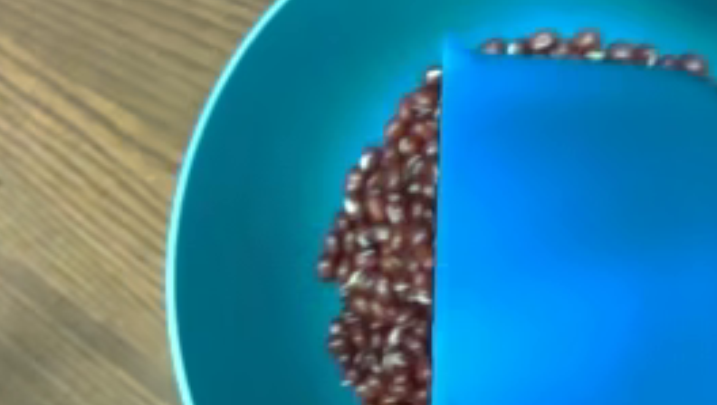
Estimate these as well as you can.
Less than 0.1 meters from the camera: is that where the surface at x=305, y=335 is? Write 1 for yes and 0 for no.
0
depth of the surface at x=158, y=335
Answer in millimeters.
Maybe 329 millimeters.
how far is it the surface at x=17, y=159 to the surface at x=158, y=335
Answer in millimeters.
Just about 90 millimeters.
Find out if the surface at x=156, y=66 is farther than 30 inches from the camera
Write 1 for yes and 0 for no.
0
